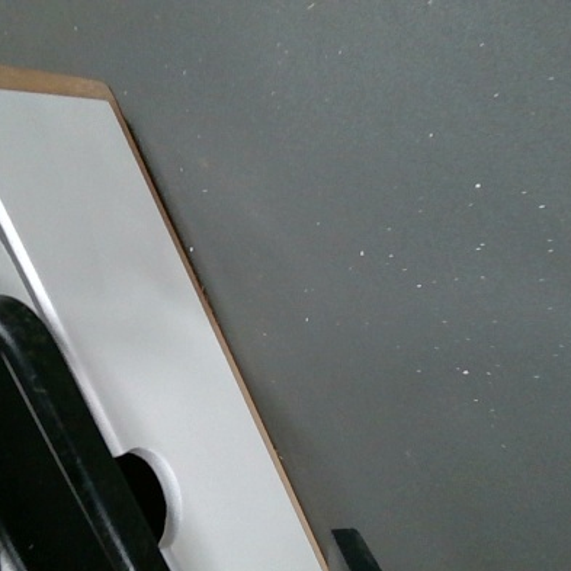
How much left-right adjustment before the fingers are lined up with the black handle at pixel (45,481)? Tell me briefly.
Taken left-right from the claw, the black handle at pixel (45,481) is located 34 mm left.

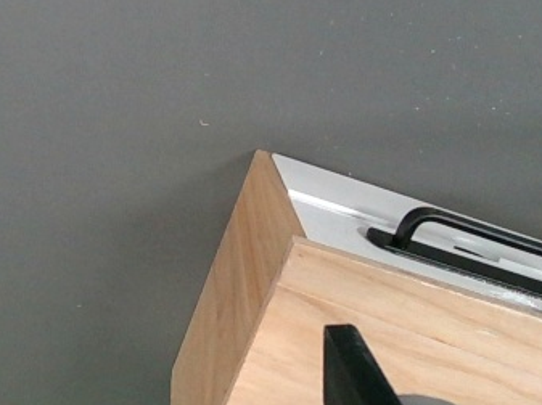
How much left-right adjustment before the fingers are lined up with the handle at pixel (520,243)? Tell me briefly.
Taken left-right from the claw, the handle at pixel (520,243) is located 243 mm right.

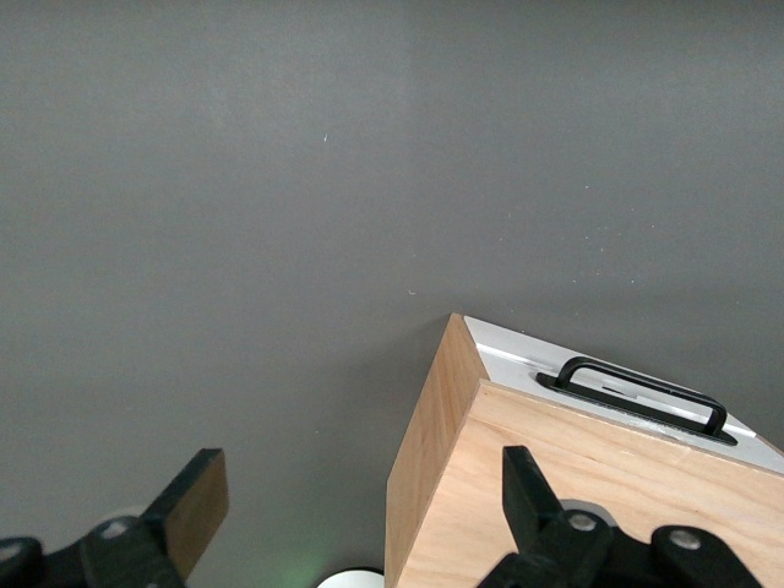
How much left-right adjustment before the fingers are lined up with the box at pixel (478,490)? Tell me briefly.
Taken left-right from the claw, the box at pixel (478,490) is located 81 mm right.

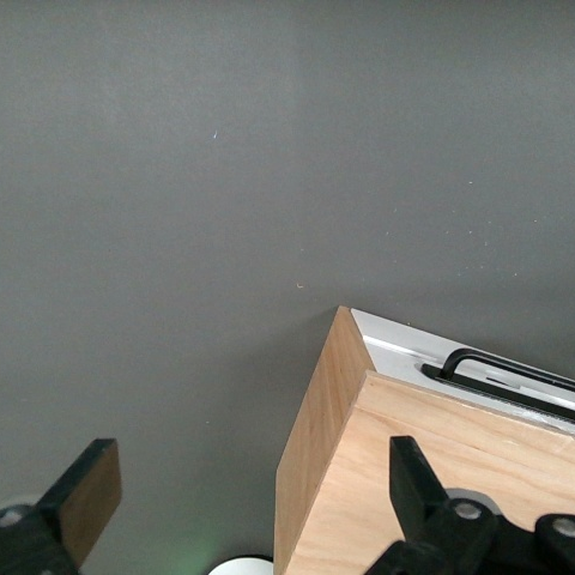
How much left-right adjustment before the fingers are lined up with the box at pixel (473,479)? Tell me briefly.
Taken left-right from the claw, the box at pixel (473,479) is located 175 mm right.

